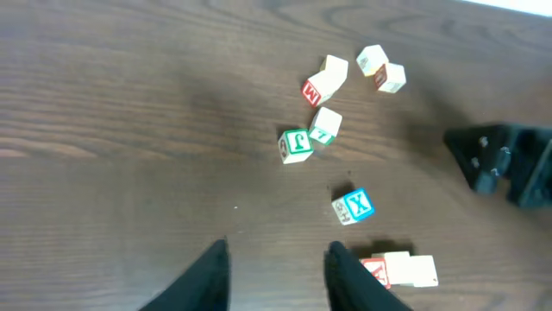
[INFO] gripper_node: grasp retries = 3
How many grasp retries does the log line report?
3 retries
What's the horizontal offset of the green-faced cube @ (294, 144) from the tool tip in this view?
0.7 inches to the right.
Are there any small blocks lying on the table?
Yes, there are several.
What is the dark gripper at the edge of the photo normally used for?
It is used for grasping and picking up objects.
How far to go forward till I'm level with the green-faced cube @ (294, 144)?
8.7 inches.
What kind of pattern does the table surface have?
A streaky wood grain
